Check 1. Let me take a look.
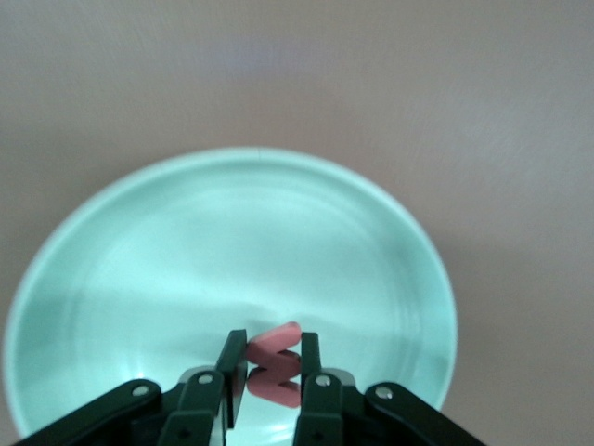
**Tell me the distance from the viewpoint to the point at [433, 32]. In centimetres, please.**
16.6 cm.

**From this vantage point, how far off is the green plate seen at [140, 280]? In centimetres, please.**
16.3 cm.

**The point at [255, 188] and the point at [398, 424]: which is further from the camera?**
The point at [255, 188].

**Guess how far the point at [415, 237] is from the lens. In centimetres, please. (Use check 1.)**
15.9 cm.

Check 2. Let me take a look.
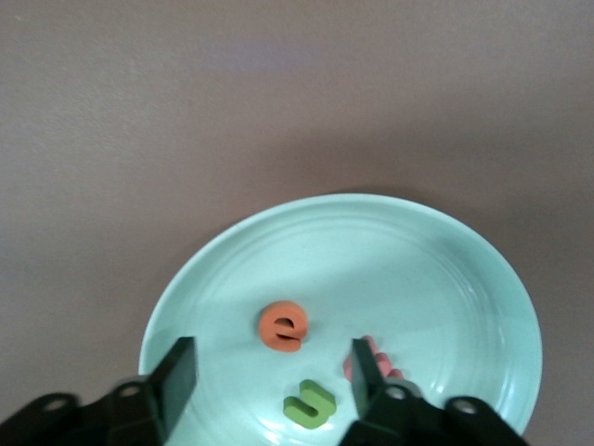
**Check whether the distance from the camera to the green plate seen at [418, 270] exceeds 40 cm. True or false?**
False.

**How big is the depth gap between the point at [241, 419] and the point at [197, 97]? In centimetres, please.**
3.8 cm.

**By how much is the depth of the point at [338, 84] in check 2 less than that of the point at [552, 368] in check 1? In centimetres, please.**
5.4 cm.

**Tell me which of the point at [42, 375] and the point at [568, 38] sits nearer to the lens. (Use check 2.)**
The point at [568, 38].

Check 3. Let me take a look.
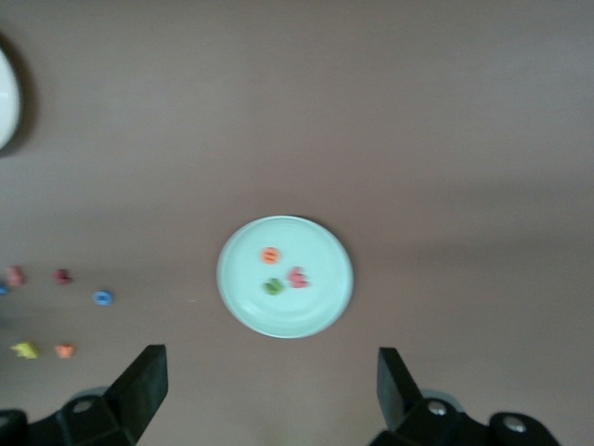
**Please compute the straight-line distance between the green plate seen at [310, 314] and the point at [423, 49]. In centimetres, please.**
41.5 cm.

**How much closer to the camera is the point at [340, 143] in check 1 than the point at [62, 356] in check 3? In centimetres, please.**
47.9 cm.

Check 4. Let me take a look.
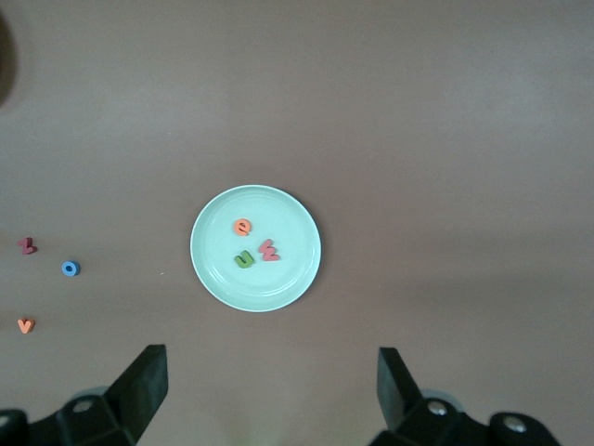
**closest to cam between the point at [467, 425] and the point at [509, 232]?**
The point at [467, 425].

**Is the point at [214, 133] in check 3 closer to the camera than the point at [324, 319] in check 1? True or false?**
False.

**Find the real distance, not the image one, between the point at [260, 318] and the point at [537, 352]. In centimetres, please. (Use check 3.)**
44.4 cm.

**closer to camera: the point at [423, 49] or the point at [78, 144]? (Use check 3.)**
The point at [423, 49].

